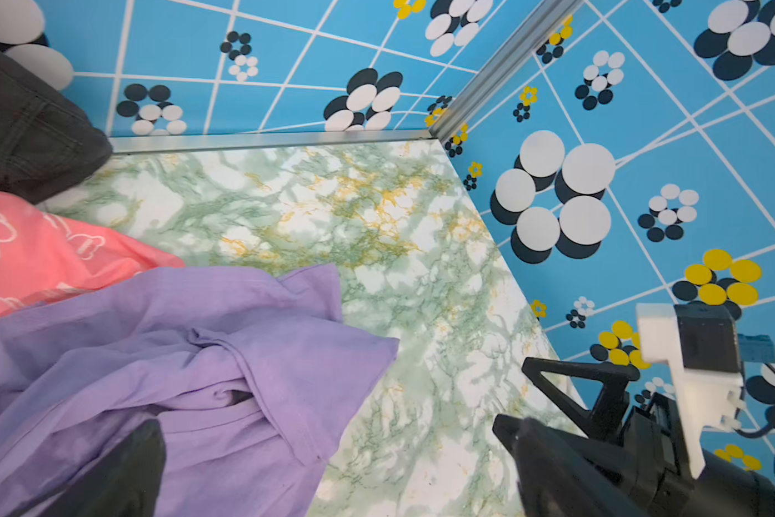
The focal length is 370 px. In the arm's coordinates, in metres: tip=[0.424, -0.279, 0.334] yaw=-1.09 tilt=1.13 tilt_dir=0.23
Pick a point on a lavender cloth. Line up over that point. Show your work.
Lavender cloth: at (128, 329)
Where the gripper would land: (170, 484)
Error right in the picture ≈ -0.063 m
Error up in the picture ≈ 0.111 m
Picture right, in the arm's axes = (cos(yaw), sin(yaw)) = (cos(-1.09), sin(-1.09)) = (0.462, -0.887)
Picture up, in the arm's axes = (-sin(yaw), cos(yaw)) = (0.887, 0.462)
Move = error right × picture right + error up × picture up = -0.063 × (0.462, -0.887) + 0.111 × (0.887, 0.462) = (0.069, 0.107) m
New position = tip + move = (0.424, -0.279) + (0.069, 0.107) = (0.493, -0.172) m
Length of the move = √(0.069² + 0.107²) = 0.127 m
Lined up before the move (within 0.02 m)? 0.127 ≥ 0.02, so no
